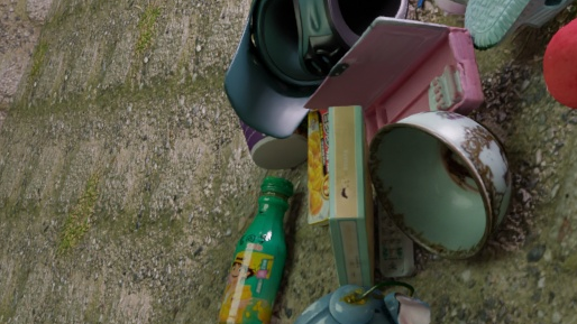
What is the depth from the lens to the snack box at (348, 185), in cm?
114.9
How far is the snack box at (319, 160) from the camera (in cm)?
132.0
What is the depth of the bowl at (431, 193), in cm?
106.3
